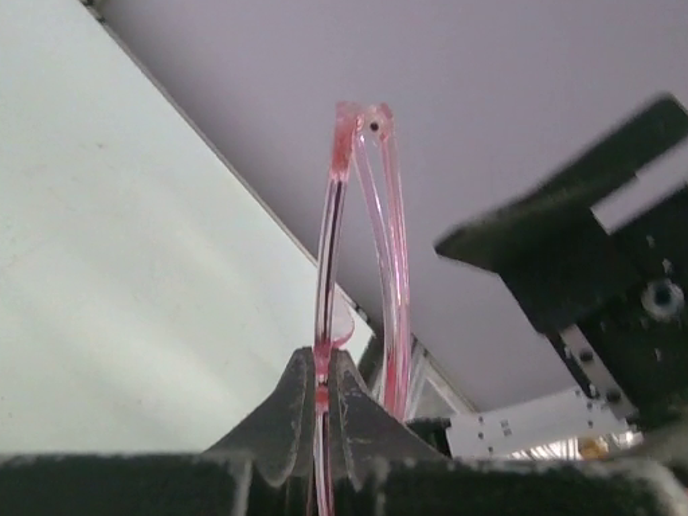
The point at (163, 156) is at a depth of 73.4 centimetres.
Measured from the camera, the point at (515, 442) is 57.9 centimetres away.
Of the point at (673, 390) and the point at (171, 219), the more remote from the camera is the point at (171, 219).
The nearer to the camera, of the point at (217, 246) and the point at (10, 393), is the point at (10, 393).
